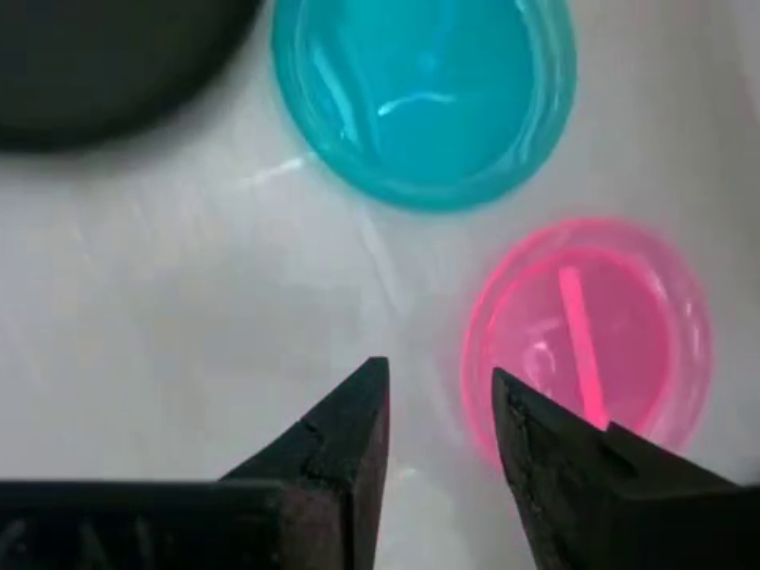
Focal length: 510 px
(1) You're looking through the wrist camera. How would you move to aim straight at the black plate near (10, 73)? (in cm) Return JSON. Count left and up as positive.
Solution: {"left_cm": 16.8, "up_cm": 6.5}
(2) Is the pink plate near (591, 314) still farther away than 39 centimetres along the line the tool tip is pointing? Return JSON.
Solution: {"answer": false}
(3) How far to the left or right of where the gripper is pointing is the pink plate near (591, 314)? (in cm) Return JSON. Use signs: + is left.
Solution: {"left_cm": -11.0}
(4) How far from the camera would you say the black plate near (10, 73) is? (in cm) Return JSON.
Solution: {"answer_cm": 21.3}
